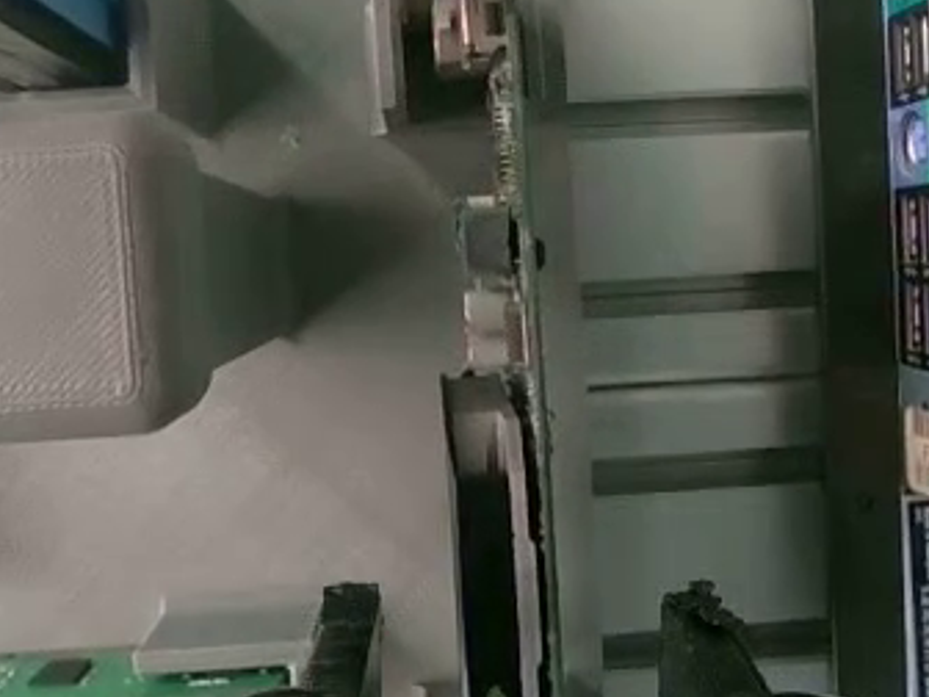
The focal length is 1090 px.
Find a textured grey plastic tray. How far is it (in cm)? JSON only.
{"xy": [9, 272], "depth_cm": 9.4}
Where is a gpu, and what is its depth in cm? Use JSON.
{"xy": [499, 466], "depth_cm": 16.1}
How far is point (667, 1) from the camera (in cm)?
24.1
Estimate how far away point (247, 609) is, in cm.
23.3
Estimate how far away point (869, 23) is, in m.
0.224
